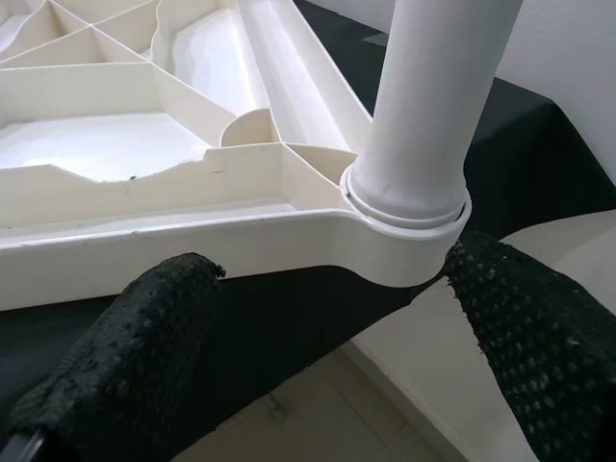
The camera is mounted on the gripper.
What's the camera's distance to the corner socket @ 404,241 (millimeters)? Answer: I'd estimate 155 mm.
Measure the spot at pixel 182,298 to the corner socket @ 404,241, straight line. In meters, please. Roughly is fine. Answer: The distance is about 0.10 m.
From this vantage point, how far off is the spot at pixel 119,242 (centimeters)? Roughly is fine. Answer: Roughly 15 cm from the viewpoint.
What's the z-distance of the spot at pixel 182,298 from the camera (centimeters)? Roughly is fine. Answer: I'd estimate 8 cm.
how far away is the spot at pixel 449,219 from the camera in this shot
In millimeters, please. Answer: It's about 157 mm away.
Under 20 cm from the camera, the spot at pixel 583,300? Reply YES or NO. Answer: YES
